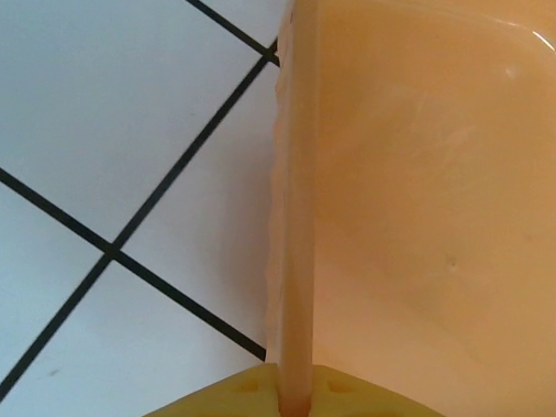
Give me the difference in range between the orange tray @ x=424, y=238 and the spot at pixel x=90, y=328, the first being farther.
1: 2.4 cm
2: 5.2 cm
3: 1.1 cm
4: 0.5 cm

1: 2.4 cm

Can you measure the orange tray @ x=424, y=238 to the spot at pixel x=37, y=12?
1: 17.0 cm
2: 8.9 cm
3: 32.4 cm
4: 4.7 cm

1: 17.0 cm

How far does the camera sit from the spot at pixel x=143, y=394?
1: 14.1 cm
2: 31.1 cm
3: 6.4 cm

1: 14.1 cm

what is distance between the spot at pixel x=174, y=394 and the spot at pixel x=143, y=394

1.0 cm

